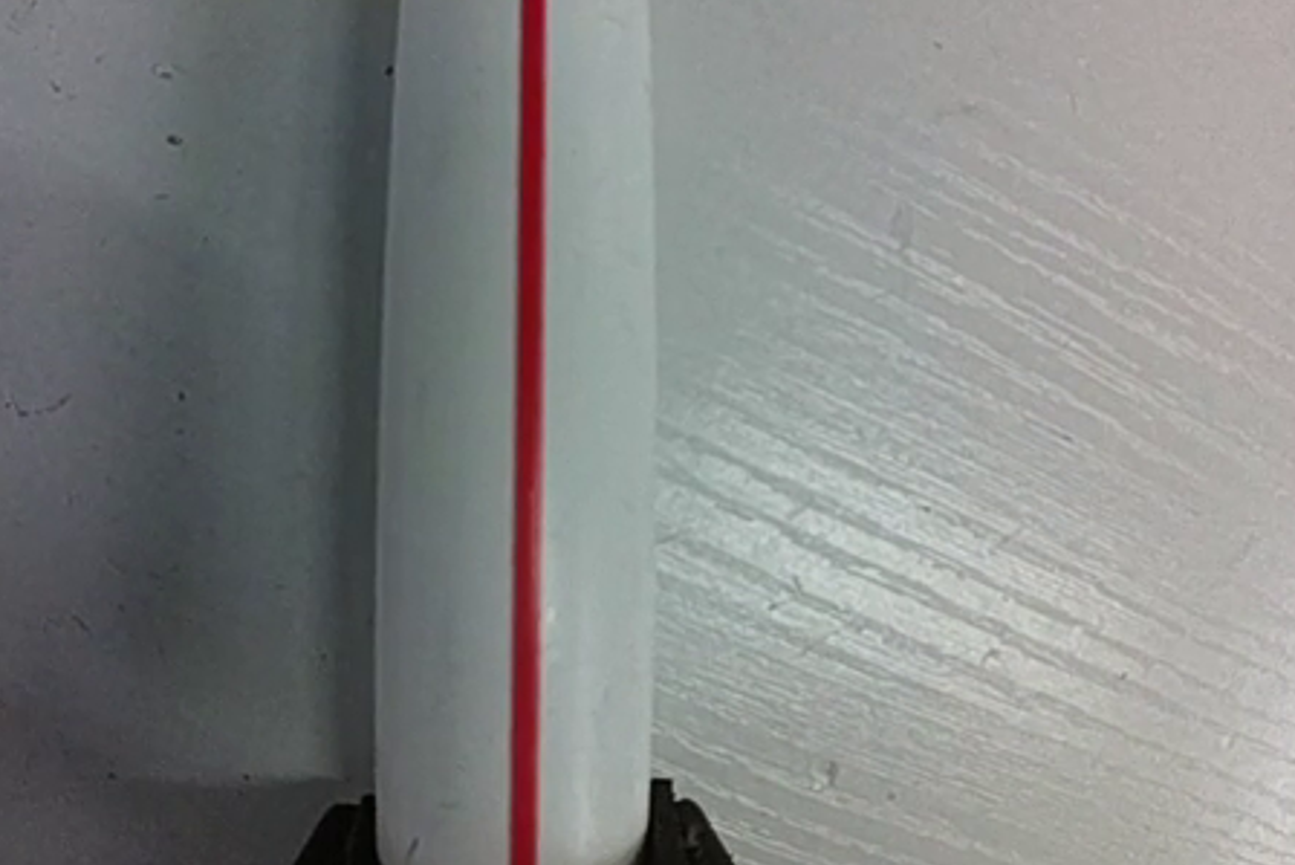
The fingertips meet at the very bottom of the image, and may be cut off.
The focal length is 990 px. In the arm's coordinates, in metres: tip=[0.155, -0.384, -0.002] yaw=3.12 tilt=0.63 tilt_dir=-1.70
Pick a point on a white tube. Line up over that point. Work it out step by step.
White tube: at (452, 458)
Going straight down, the gripper lands at: (523, 831)
Gap right in the image ≈ -0.007 m
Gap up in the image ≈ 0.039 m
Image right, in the arm's axes = (cos(yaw), sin(yaw)) = (cos(3.12), sin(3.12)) = (-1.000, 0.022)
Image up, in the arm's axes = (-sin(yaw), cos(yaw)) = (-0.022, -1.000)
Move = gap right · image right + gap up · image up = -0.007 · (-1.000, 0.022) + 0.039 · (-0.022, -1.000) = (0.006, -0.039) m
Goal = tip + move = (0.155, -0.384) + (0.006, -0.039) = (0.161, -0.423) m
Distance to move = √(0.006² + (-0.039)²) = 0.039 m
Lined up already (within 0.02 m)? 0.039 ≥ 0.02, so no
